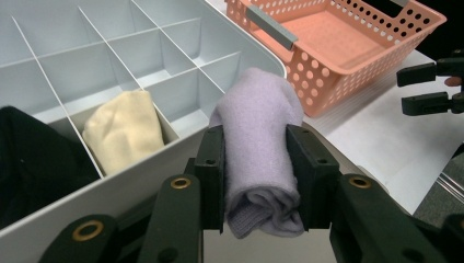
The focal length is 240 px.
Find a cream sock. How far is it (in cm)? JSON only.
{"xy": [123, 132], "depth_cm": 19.0}
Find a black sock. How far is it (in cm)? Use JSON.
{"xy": [33, 159], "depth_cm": 13.8}
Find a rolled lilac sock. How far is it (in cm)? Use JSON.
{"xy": [262, 159], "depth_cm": 8.0}
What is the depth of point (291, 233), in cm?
8.8
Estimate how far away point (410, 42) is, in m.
0.322
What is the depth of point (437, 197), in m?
1.012
